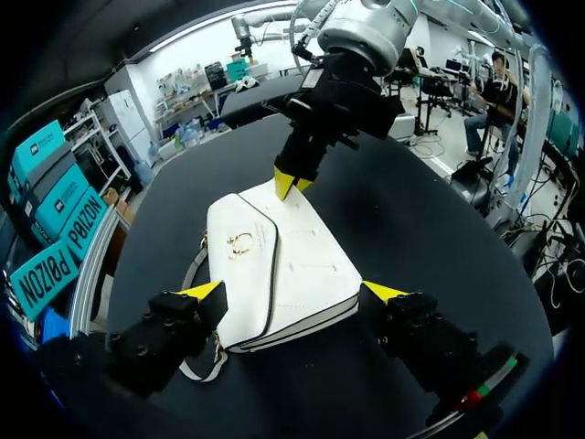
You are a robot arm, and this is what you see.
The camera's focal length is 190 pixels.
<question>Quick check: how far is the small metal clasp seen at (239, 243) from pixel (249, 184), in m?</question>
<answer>0.19</answer>
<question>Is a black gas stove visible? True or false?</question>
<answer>false</answer>
